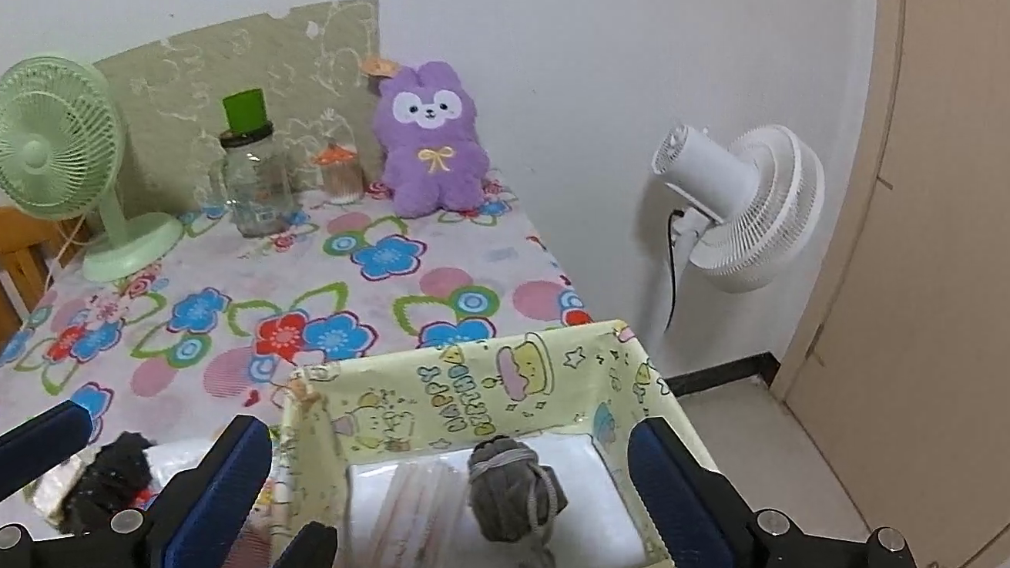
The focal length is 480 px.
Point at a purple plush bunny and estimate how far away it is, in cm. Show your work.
Location: (434, 141)
Edge pixels: (380, 144), (478, 134)
Span in pixels = sqrt((478 - 380)^2 + (144 - 134)^2) = 99 px
Actual span: about 12.8 cm
Depth = focal length * actual span / span in pixels = 480 * 12.8 / 99 = 62.1 cm
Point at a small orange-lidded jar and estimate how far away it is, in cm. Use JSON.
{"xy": [341, 176], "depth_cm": 62.2}
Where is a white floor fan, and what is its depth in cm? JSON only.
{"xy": [738, 203], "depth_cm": 60.5}
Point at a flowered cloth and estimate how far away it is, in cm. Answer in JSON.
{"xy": [314, 295], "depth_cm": 47.3}
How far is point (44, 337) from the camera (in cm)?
43.3
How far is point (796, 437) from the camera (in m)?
1.047
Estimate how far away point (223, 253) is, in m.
0.558
